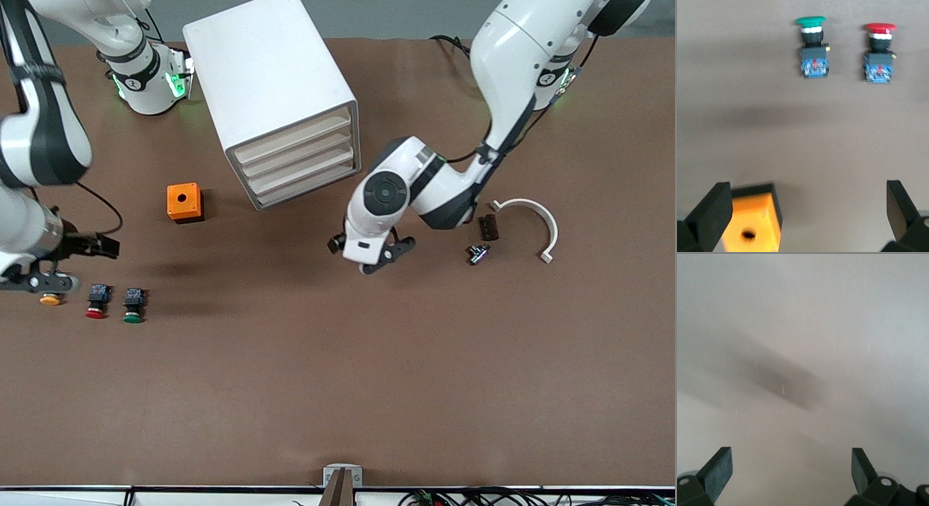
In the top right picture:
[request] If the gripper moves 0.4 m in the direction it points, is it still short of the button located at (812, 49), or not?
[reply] No
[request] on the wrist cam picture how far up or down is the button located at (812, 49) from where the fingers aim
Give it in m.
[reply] In the end effector frame, the vertical misalignment between the approach axis and the button located at (812, 49) is 0.09 m up.
